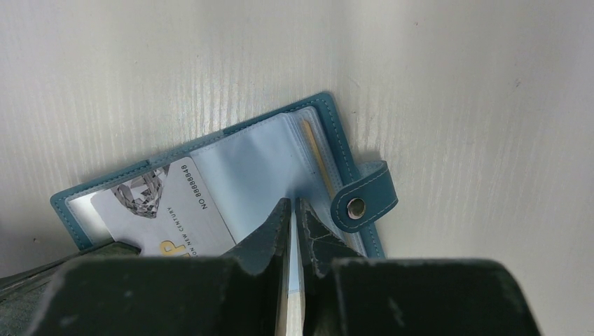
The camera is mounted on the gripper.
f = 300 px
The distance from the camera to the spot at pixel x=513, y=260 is 166 millimetres.
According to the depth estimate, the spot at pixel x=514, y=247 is 164 millimetres from the camera.
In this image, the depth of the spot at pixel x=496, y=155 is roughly 151 millimetres.
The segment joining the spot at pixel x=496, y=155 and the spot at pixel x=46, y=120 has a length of 239 millimetres.
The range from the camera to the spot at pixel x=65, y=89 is 159 millimetres.
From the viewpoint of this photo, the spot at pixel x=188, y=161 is 153 millimetres away.
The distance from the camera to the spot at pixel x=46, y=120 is 164 millimetres.
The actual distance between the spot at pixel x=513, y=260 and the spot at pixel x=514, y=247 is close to 8 millimetres.
